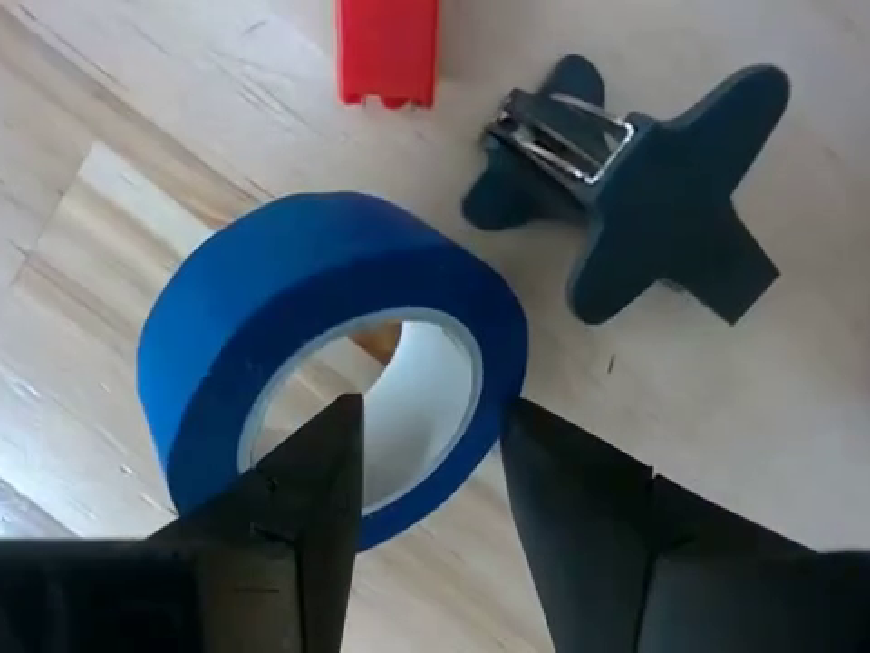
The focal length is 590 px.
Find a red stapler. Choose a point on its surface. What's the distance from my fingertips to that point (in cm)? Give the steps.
Where the fingertips would meet: at (439, 433), depth ≈ 11.0 cm
Red stapler: at (386, 51), depth ≈ 10.2 cm
Ahead = object depth - fingertip depth = 10.2 - 11.0 = -0.8 cm
Right of the fingertips ≈ -1.0 cm
Down from the fingertips ≈ -6.8 cm
Total distance = √(ahead² + right² + down²) = √((-0.8)² + (-1.0)² + (-6.8)²) = 6.9 cm
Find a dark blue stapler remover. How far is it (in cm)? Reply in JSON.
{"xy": [655, 191], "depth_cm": 7.6}
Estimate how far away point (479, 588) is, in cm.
14.0
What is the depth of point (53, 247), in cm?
13.5
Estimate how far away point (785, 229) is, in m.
0.115
